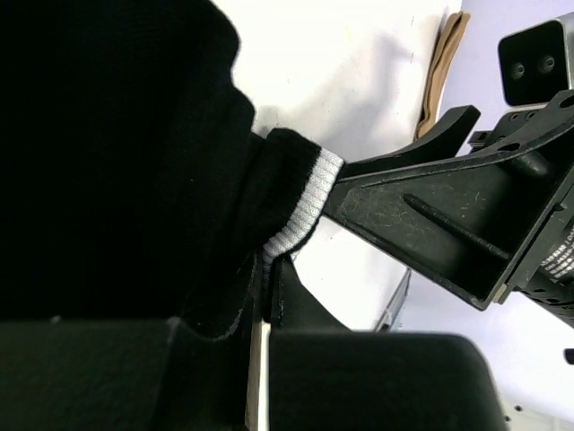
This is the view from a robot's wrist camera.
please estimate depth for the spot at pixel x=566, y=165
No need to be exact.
Approx. 14cm
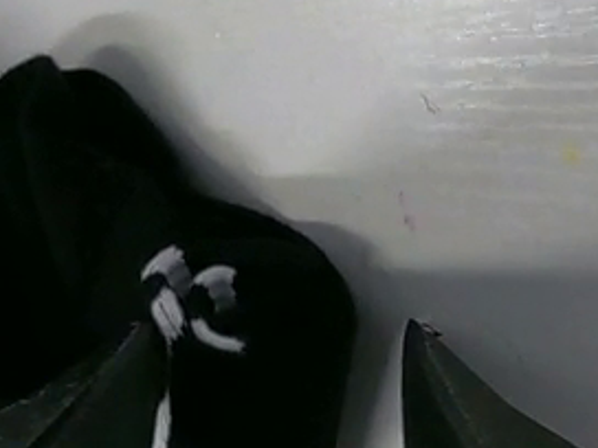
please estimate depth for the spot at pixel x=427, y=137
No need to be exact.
Approx. 14cm
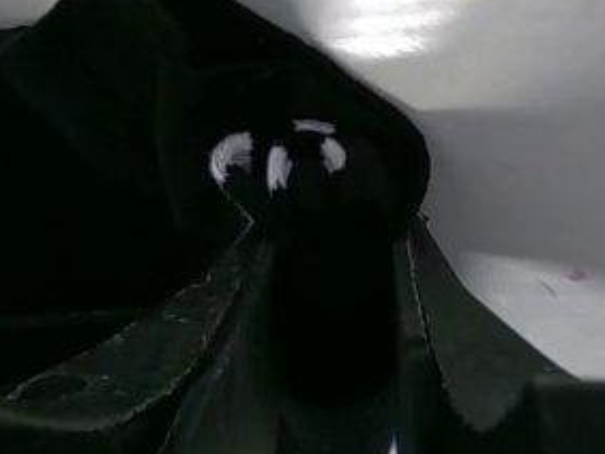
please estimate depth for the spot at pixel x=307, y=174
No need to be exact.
Approx. 14cm
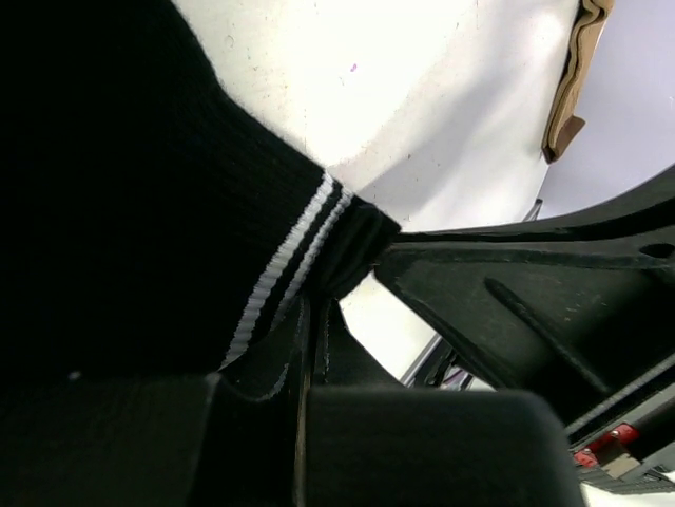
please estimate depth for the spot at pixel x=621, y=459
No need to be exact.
Approx. 12cm
